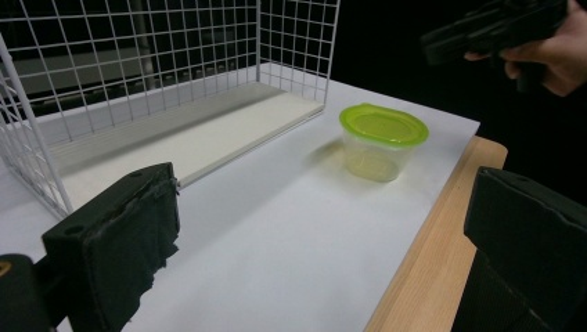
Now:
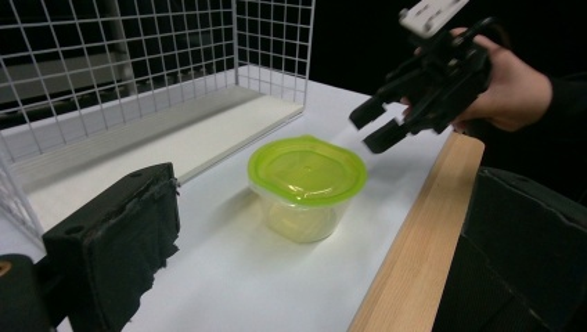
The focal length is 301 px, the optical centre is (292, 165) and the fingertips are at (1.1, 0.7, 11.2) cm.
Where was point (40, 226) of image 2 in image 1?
[72, 209]
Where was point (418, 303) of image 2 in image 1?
[437, 305]
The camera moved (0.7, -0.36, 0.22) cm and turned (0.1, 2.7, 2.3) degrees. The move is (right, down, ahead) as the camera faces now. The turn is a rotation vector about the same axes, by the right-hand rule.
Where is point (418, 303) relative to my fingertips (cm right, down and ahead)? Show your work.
Same point in image 1: (437, 305)
Lens distortion: small
With the camera's turn undone = (437, 305) rotated by (-0.1, -2.7, -2.3) degrees = (425, 297)
Disparity in x = 425 − 418 = 7 px, too small to triangulate
Depth by eye ≈ 25.1 cm
Right of the camera ≈ 10.7 cm
Down from the camera ≈ 11.7 cm
Offset = (right, down, depth) − fingertips = (10.7, 11.7, 25.1) − (1.1, 0.7, 11.2) = (9.6, 11.0, 13.9) cm
Between the fingers? no
